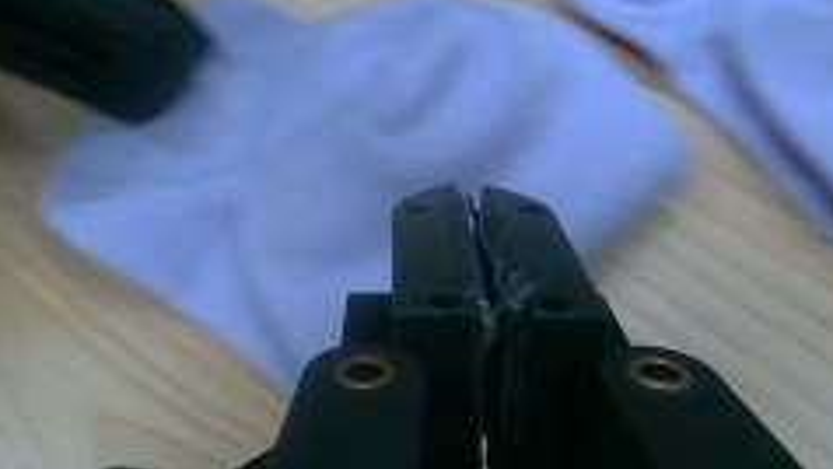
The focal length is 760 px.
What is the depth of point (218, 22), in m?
0.17
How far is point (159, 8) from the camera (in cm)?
15.3
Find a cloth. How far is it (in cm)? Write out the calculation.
Location: (439, 89)
Opposite edges: (210, 327), (529, 7)
Size in the image = sqrt((529 - 210)^2 + (327 - 7)^2) = 452 px
Actual size: about 9.0 cm
Depth = focal length * actual size / size in the image = 760 * 9.0 / 452 = 15.1 cm
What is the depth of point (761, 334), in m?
0.14
